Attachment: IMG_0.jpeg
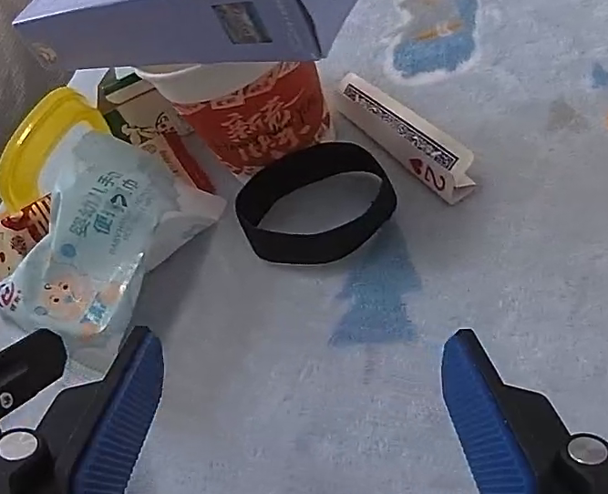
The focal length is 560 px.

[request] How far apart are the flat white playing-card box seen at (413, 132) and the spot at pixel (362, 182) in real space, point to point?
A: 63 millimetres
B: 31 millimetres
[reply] B: 31 millimetres
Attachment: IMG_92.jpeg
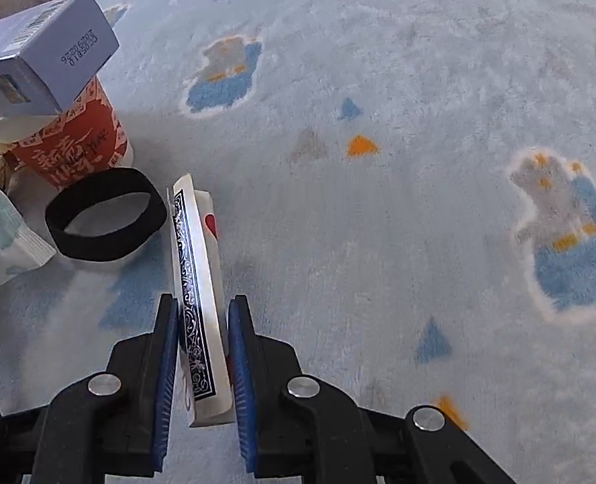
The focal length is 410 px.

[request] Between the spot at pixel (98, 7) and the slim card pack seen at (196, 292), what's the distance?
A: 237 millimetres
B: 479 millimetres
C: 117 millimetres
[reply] C: 117 millimetres
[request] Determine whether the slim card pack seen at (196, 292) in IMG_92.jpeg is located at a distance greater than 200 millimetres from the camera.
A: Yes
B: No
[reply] B: No
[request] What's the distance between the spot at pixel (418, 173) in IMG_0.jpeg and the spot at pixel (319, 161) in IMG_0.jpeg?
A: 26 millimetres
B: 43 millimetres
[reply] B: 43 millimetres
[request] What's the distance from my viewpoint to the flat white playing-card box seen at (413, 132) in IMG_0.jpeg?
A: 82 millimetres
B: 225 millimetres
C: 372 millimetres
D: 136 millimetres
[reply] B: 225 millimetres
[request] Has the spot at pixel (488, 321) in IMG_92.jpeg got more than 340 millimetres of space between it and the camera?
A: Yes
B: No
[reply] B: No
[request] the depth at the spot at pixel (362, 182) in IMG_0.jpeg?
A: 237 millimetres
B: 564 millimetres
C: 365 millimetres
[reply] A: 237 millimetres
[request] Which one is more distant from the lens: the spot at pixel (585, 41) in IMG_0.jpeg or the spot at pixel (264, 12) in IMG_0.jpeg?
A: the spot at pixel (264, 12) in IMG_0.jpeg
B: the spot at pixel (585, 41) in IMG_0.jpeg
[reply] B: the spot at pixel (585, 41) in IMG_0.jpeg
